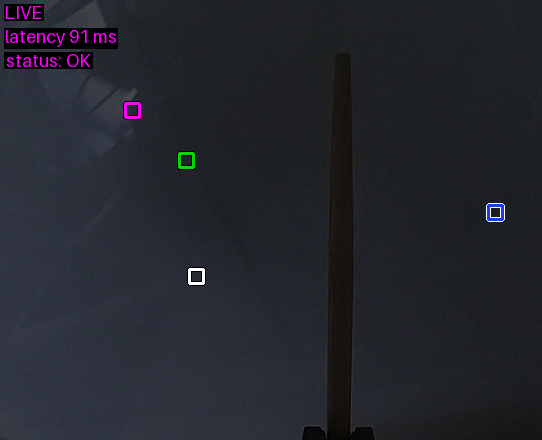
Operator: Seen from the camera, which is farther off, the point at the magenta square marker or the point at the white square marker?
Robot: the point at the white square marker
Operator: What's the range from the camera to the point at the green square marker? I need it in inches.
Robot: roughly 8.8 in
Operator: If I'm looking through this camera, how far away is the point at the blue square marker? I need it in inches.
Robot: roughly 7.8 in
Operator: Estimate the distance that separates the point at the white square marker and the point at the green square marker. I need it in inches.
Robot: roughly 2.8 in
